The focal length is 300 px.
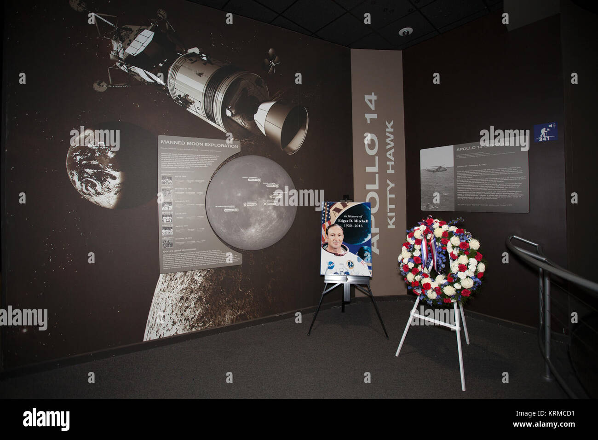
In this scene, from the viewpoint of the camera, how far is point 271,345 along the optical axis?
3186mm

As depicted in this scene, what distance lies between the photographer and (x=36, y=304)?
2.67m

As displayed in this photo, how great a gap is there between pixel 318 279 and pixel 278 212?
3.64ft

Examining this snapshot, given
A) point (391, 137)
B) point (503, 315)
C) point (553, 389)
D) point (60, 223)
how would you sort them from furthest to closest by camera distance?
point (391, 137) → point (503, 315) → point (60, 223) → point (553, 389)

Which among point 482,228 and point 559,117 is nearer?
point 559,117

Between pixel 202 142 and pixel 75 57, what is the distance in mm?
1319

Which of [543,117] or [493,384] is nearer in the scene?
[493,384]

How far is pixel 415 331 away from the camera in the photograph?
348 cm

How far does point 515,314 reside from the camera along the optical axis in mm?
3443

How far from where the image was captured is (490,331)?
3420 mm

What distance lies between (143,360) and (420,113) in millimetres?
4581

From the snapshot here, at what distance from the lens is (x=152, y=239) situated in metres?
3.13

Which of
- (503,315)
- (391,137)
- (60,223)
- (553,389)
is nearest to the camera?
(553,389)

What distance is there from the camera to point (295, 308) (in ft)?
13.0

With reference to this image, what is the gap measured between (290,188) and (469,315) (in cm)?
282

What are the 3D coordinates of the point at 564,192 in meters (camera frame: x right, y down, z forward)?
(2.74, -0.29, 3.09)

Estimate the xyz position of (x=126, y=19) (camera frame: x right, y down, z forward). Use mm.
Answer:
(-1709, -1987, 2957)

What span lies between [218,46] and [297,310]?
3.35 meters

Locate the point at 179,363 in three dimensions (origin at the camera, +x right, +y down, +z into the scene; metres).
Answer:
(-1.14, 1.36, 2.84)

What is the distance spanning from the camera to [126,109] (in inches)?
118

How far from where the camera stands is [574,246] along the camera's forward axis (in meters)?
3.11

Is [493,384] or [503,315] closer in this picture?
[493,384]

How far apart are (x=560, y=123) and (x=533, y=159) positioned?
410 millimetres
